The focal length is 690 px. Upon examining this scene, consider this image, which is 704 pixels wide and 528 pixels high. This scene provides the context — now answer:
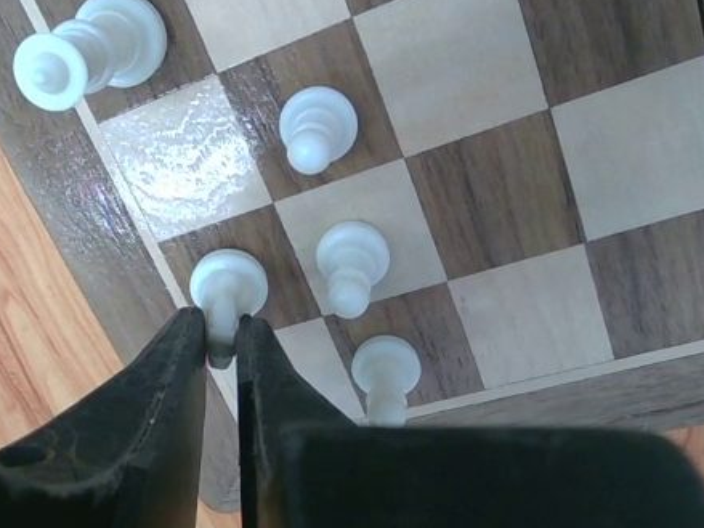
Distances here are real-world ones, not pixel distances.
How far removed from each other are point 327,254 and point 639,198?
0.06 m

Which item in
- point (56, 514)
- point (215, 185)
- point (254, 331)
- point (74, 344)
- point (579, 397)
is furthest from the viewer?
point (74, 344)

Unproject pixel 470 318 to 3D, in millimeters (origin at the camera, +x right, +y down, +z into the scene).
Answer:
(26, 12, 163)

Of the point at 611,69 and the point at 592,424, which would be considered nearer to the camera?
the point at 611,69

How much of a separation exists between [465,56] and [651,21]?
0.109 feet

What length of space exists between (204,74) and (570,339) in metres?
0.10

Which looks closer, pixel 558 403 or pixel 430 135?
pixel 430 135

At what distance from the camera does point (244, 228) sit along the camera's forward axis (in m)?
0.15

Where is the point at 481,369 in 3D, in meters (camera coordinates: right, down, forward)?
(0.030, 0.025, 0.169)

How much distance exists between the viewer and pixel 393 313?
0.16m

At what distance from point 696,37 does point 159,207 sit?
0.368 feet

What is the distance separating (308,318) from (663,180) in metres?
0.08

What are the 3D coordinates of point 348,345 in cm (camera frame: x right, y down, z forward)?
(-0.1, 2.0, 16.8)

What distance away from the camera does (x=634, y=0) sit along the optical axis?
0.13m

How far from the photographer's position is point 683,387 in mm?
169

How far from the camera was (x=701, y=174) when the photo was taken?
146 mm

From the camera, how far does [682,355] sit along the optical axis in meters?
0.17

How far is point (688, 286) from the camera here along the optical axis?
0.16 m

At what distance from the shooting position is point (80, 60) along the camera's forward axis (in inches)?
4.03

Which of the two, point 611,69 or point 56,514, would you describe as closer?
point 56,514

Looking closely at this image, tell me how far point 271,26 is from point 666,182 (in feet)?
0.28

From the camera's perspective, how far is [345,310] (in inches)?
5.88

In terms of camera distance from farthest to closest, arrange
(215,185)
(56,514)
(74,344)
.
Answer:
(74,344) → (215,185) → (56,514)
